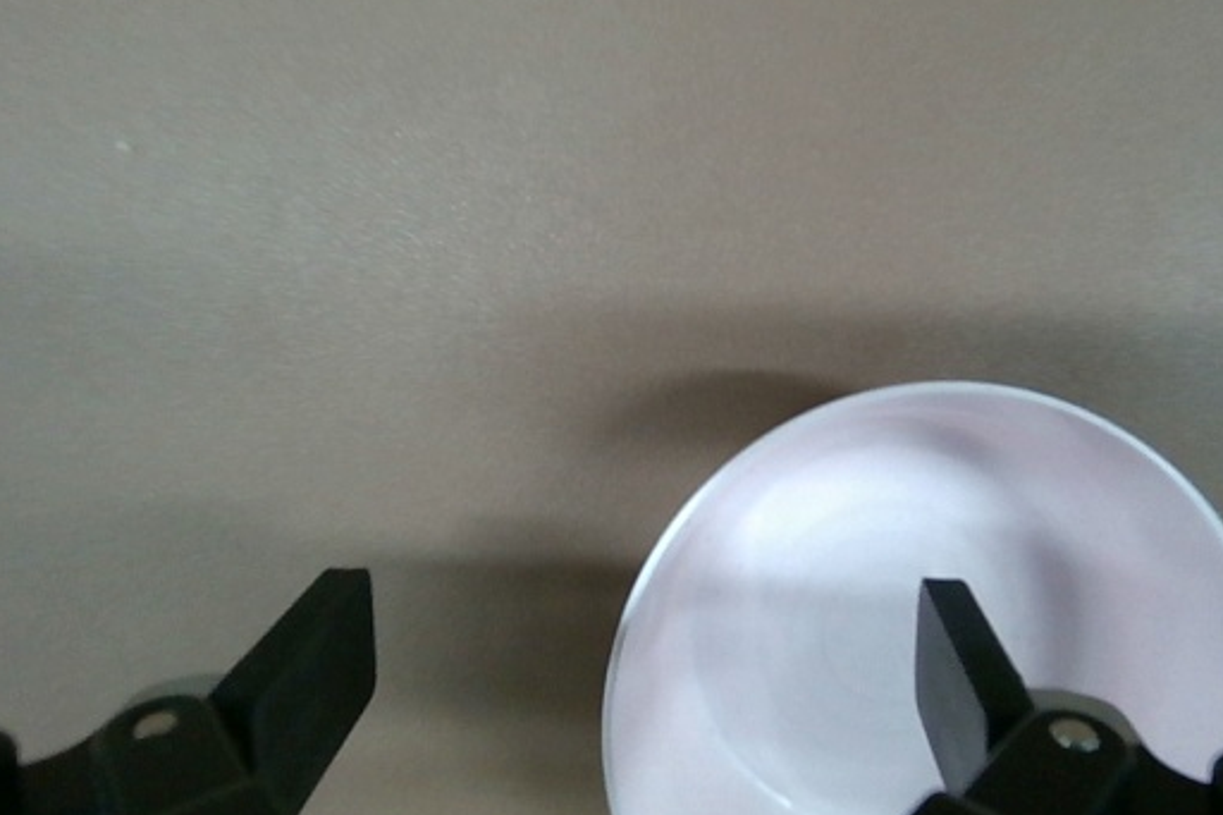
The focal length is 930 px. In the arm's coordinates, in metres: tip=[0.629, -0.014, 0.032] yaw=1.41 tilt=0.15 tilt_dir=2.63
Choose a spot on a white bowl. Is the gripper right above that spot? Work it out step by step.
White bowl: pixel (758, 713)
Spot straight below the gripper: (647, 626)
Error right in the image ~ 0.022 m
Error up in the image ~ -0.026 m
Image right, in the arm's axes = (cos(yaw), sin(yaw)) = (cos(1.41), sin(1.41)) = (0.160, 0.987)
Image up, in the arm's axes = (-sin(yaw), cos(yaw)) = (-0.987, 0.160)
Move = error right * image right + error up * image up = 0.022 * (0.160, 0.987) + (-0.026) * (-0.987, 0.160) = (0.029, 0.018) m
New position = tip + move = (0.629, -0.014) + (0.029, 0.018) = (0.658, 0.004) m
Length of the move = sqrt(0.029**2 + 0.018**2) = 0.034 m
Lined up (within 0.02 m)? 0.034 >= 0.02, so no
